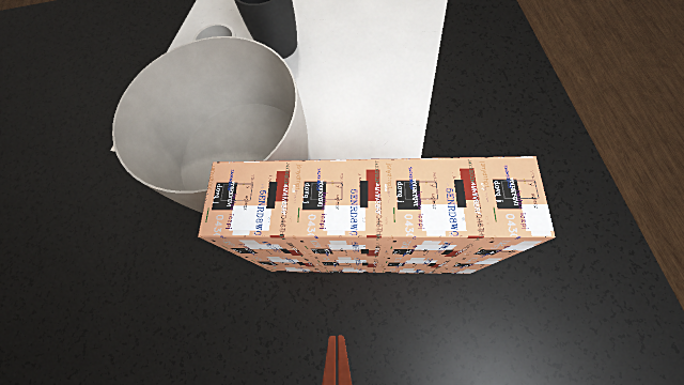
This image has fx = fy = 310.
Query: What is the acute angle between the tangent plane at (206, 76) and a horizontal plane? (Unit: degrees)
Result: ~87 deg
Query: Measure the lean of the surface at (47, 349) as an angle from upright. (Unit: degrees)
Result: ~90 deg
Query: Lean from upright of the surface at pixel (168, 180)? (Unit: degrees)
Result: ~6 deg
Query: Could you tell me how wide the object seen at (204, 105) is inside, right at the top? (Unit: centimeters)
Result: ~19 centimeters
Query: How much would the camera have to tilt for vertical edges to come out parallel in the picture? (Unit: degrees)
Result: ~68 deg
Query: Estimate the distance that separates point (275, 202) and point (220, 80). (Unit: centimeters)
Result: ~28 centimeters
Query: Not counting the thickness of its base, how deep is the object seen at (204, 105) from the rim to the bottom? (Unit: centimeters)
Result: ~11 centimeters
